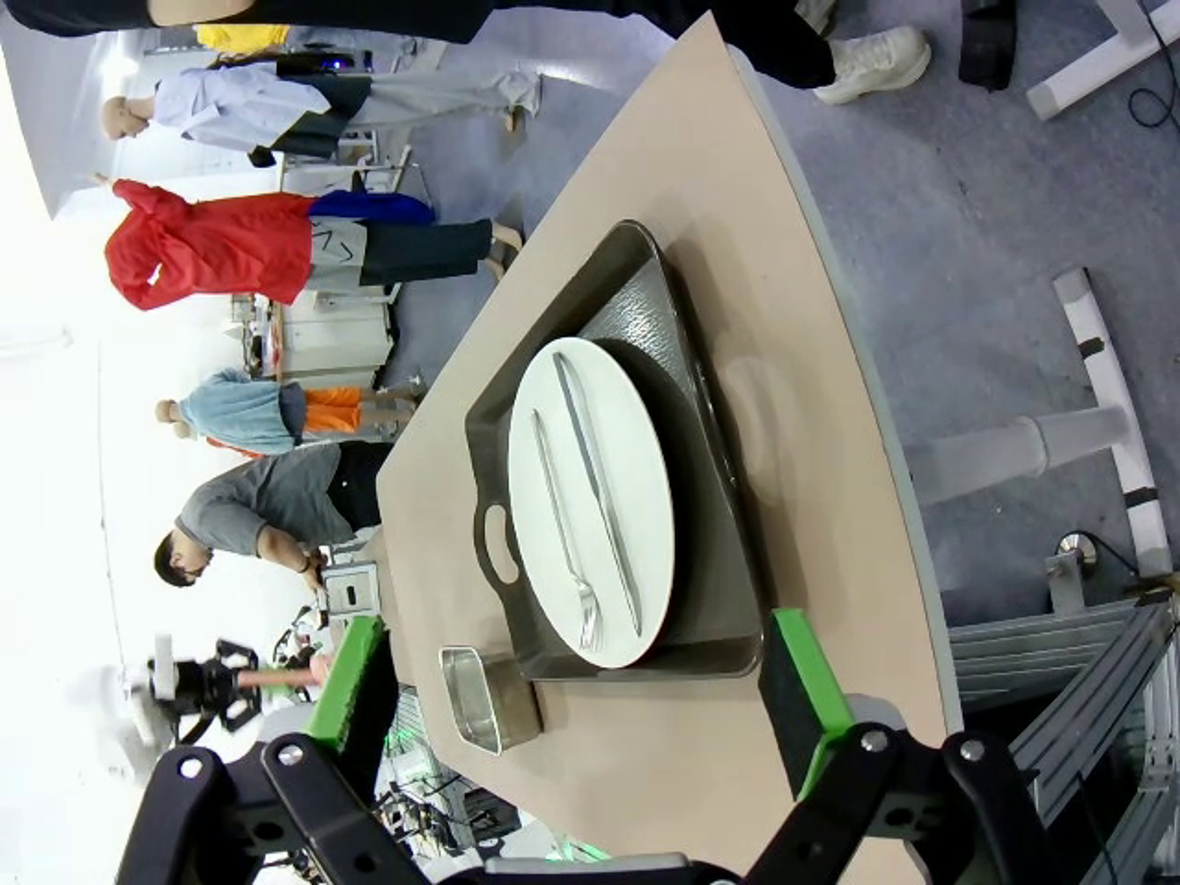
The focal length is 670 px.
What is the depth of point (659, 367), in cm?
44.1
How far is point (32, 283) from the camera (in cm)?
317.6
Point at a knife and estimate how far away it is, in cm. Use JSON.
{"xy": [566, 377], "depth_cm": 51.9}
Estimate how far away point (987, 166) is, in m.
0.951
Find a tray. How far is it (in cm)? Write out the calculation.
Location: (620, 303)
Edges: (557, 300), (646, 679)
Size in the image = sqrt((646 - 557)**2 + (679 - 300)**2) = 389 px
Real size ~ 29.4 cm
Distance from the camera = focal length * real size / size in the image = 670 * 29.4 / 389 = 50.6 cm
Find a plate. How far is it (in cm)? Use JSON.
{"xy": [624, 434], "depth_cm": 45.7}
